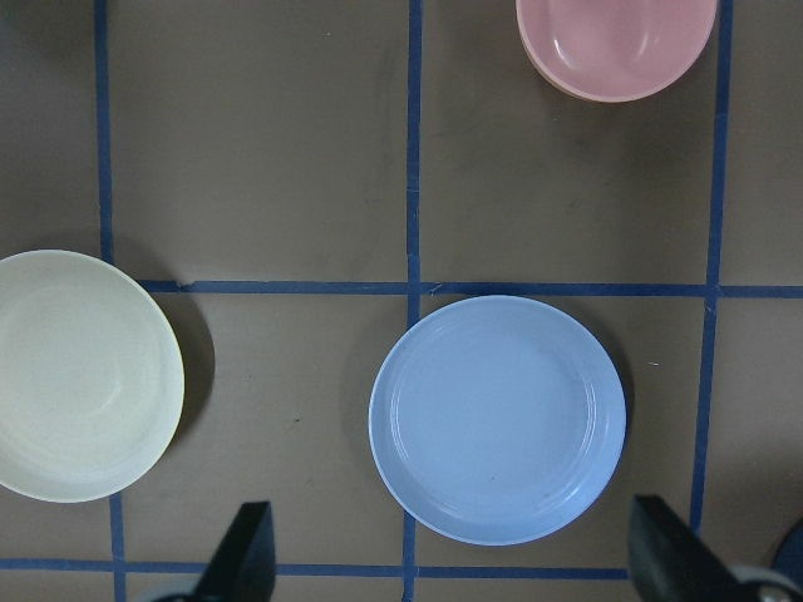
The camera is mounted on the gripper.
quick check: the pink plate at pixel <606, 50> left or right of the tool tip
right
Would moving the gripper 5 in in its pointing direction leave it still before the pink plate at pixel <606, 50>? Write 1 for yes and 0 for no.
1
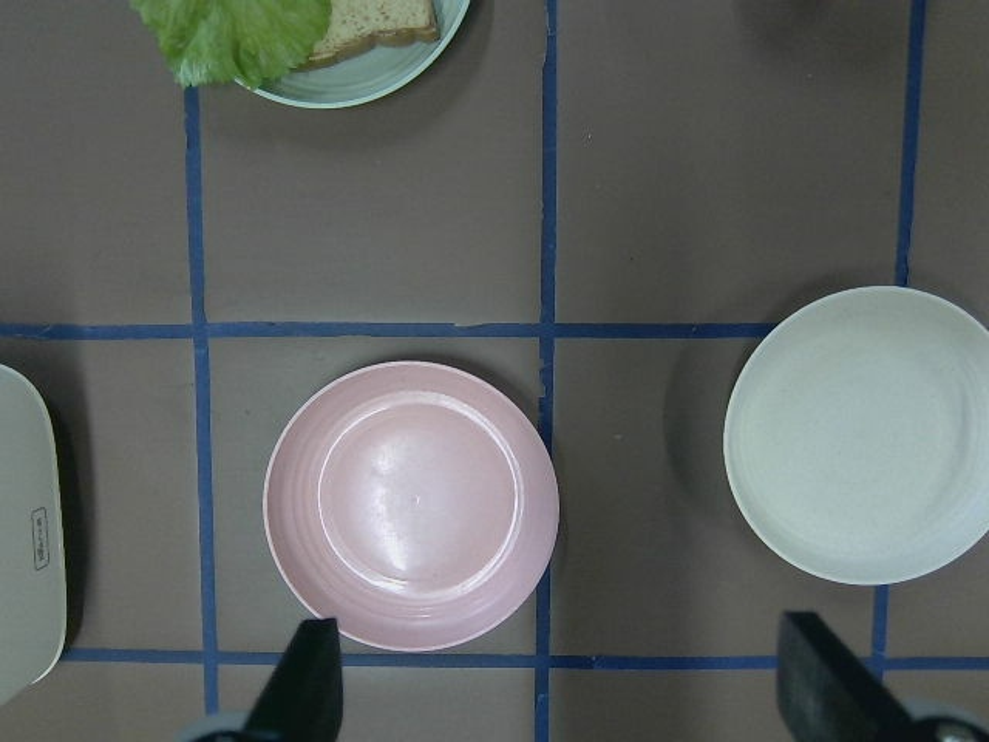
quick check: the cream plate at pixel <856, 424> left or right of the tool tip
right
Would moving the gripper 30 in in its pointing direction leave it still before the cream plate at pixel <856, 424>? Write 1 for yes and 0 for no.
0
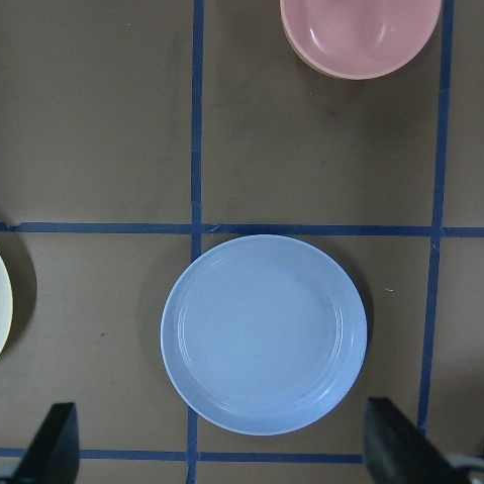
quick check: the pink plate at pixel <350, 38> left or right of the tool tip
right
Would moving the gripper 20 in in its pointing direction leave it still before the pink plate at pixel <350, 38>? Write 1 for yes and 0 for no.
0
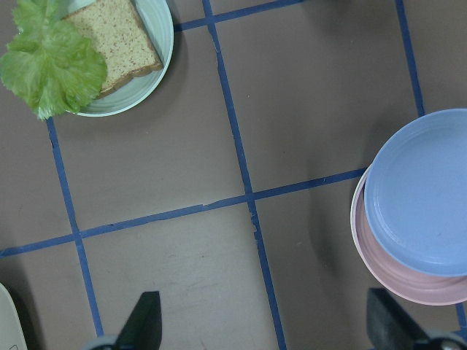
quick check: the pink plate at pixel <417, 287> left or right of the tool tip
right
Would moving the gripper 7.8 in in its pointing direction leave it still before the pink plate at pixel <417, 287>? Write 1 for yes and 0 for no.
1
